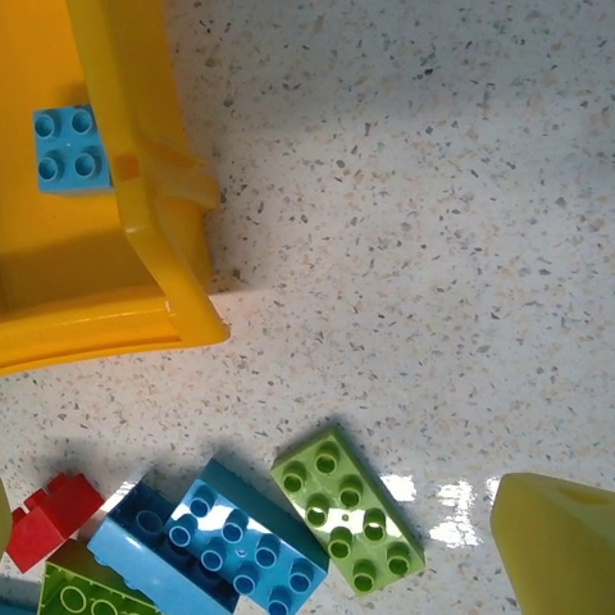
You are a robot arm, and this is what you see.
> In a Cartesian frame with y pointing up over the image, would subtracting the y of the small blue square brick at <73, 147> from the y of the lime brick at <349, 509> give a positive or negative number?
Negative.
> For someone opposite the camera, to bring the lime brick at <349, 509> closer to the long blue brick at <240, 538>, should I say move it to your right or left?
Right.
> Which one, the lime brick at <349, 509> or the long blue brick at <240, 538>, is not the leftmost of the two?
The lime brick.
